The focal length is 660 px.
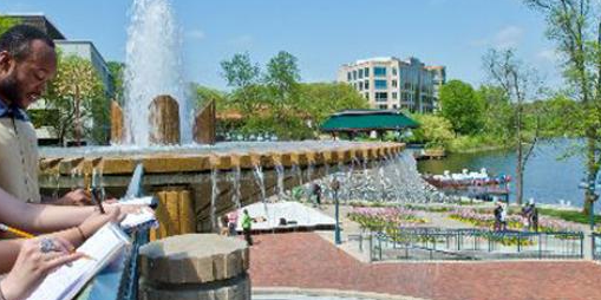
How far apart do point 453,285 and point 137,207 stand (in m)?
14.4

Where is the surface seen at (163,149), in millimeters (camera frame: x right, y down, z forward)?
(-1446, -5, 7066)

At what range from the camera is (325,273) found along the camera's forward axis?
59.0ft

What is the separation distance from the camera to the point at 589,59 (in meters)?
31.6

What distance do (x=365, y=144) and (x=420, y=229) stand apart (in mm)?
14016

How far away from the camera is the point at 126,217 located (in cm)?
280

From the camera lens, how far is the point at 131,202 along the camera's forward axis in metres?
3.02

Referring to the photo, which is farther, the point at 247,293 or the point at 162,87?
the point at 162,87

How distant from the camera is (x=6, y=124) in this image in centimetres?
344

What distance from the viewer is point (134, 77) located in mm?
20933

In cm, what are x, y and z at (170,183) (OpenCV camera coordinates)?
(-111, 29, 574)

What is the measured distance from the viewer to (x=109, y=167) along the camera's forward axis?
5.62m

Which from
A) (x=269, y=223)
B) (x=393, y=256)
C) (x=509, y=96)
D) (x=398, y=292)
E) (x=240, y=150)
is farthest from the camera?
(x=509, y=96)

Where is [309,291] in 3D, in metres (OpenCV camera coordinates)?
(0.23, 3.34, 15.69)

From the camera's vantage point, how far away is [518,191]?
41.0 m

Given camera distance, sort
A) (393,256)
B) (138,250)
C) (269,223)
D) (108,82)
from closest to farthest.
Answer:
(138,250), (393,256), (269,223), (108,82)

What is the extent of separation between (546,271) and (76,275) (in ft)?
56.8

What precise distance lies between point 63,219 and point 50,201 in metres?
0.84

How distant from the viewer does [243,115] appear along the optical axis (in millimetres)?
62941

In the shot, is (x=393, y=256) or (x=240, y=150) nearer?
(x=240, y=150)

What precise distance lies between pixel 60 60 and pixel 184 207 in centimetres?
4709

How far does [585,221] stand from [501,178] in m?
20.5
